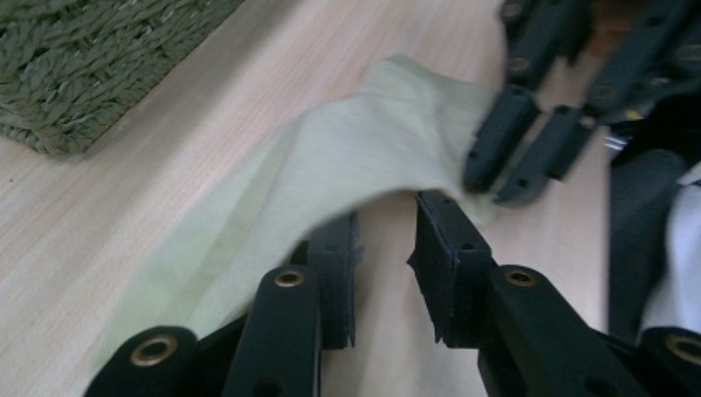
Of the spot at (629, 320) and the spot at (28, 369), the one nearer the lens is the spot at (28, 369).
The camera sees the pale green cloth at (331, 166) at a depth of 11.4 centimeters.
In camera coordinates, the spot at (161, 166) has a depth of 13.4 centimeters.
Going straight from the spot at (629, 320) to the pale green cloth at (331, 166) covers 19.2 centimeters.
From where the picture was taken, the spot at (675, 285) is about 18.8 centimeters away.
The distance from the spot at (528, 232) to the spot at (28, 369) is 17.1 centimeters.
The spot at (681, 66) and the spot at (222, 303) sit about 15.0 centimeters from each other.
